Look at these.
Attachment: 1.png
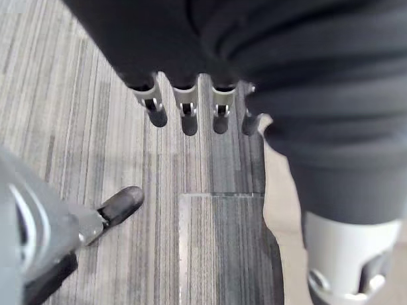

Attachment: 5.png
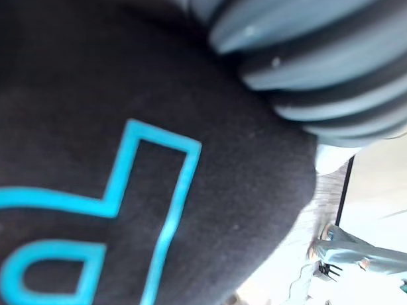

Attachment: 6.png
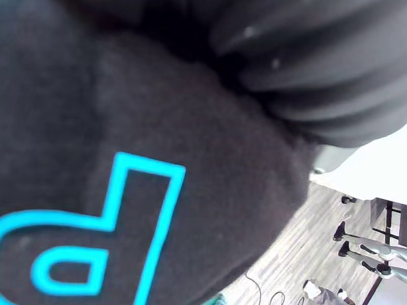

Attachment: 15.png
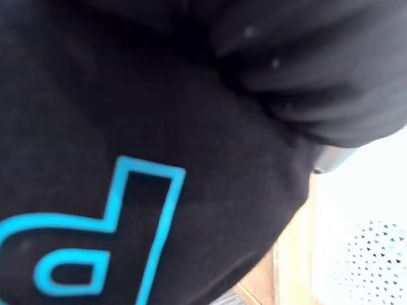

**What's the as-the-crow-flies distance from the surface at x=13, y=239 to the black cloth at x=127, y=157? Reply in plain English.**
Straight-line distance, the surface at x=13, y=239 to the black cloth at x=127, y=157: 0.032 metres.

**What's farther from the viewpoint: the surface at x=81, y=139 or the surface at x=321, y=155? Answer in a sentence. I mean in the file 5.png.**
From the camera's viewpoint, the farther of the surface at x=81, y=139 and the surface at x=321, y=155 is the surface at x=321, y=155.

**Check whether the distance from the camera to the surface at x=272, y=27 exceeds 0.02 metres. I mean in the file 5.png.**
Yes.

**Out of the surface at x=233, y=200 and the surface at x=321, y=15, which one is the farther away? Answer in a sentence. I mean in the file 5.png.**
Of the surface at x=233, y=200 and the surface at x=321, y=15, the one with the larger depth is the surface at x=233, y=200.

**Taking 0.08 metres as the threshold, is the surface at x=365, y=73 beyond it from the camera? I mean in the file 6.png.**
No.

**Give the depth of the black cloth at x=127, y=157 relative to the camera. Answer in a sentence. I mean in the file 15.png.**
The black cloth at x=127, y=157 is at a depth of 0.056 metres.

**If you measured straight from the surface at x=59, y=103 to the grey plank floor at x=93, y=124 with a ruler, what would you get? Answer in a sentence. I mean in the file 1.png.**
The Euclidean distance from the surface at x=59, y=103 to the grey plank floor at x=93, y=124 measures 0.093 metres.

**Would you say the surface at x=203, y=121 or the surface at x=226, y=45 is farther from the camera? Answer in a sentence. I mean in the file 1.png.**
Between the surface at x=203, y=121 and the surface at x=226, y=45, the more distant from the lens is the surface at x=203, y=121.

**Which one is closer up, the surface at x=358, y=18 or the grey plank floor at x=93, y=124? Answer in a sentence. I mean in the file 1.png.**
Checking the surface at x=358, y=18 against the grey plank floor at x=93, y=124, the one with less depth is the surface at x=358, y=18.

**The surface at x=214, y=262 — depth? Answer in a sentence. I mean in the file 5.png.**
The range from the camera to the surface at x=214, y=262 is 0.066 metres.

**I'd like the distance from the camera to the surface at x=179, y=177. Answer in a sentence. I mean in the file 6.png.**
The range from the camera to the surface at x=179, y=177 is 0.061 metres.

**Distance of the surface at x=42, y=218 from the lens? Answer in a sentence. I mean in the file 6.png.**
The camera sees the surface at x=42, y=218 at a depth of 0.050 metres.

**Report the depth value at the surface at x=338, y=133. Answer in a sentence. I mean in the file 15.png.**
The surface at x=338, y=133 lies at roughly 0.071 metres from the camera.

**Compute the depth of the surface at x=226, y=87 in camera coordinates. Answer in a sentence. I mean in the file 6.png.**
Looking through the camera, the surface at x=226, y=87 is about 0.065 metres away.

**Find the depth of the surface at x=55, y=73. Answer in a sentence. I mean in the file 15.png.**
Along the camera's viewing axis, the surface at x=55, y=73 is 0.049 metres out.

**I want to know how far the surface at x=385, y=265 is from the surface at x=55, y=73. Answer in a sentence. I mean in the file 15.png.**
The surface at x=55, y=73 lies at a distance from the surface at x=385, y=265 of about 0.351 metres.

